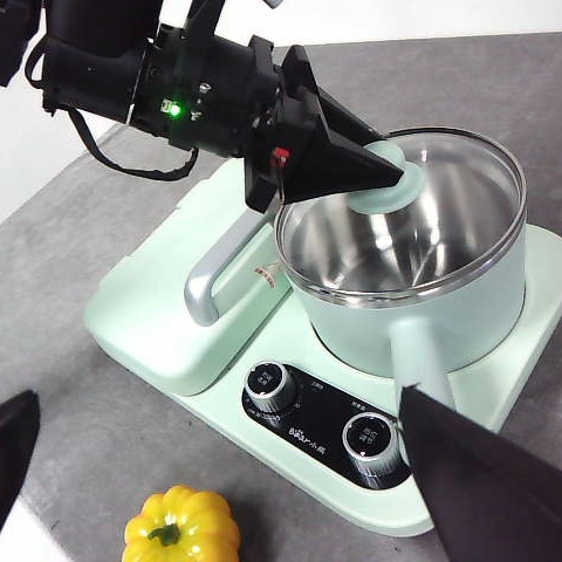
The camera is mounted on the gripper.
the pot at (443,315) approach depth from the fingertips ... 179 millimeters.
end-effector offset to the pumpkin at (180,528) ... 26 millimeters left / 214 millimeters down / 168 millimeters forward.
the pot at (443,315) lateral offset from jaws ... 132 millimeters right.
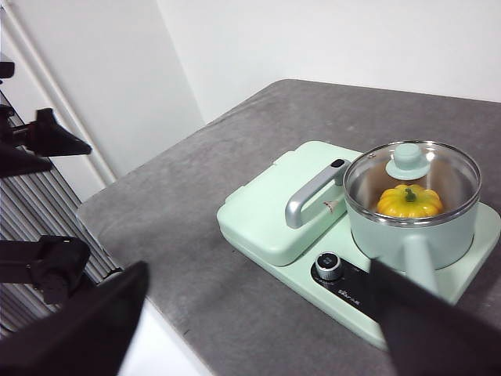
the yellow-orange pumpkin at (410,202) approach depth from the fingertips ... 316 millimeters.
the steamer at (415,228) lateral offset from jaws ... 177 millimeters right.
